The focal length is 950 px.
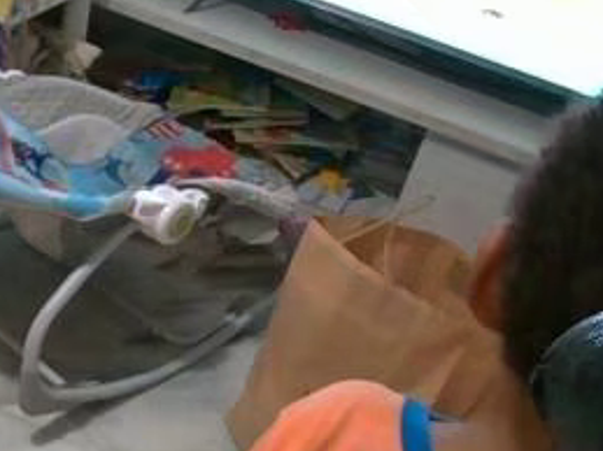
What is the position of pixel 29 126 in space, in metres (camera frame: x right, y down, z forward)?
(-0.383, -0.139, 1.313)

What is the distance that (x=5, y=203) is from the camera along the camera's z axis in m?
0.987

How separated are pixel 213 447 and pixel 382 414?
74.6 centimetres

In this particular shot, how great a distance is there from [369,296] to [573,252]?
0.622 meters

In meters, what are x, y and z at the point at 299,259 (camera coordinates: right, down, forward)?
(-0.005, 0.039, 1.074)

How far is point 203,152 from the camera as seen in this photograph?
147.0 centimetres

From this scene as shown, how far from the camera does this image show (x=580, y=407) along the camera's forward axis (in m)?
0.102

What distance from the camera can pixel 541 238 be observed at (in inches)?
16.02

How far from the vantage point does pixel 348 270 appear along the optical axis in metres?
1.024

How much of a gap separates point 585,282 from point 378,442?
0.481 feet

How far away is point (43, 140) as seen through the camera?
4.372ft

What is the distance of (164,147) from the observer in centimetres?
148.0

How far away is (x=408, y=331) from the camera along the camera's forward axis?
100.5 centimetres

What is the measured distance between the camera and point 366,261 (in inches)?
44.01

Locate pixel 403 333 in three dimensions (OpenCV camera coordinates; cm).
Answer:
(10.5, 11.4, 100.7)
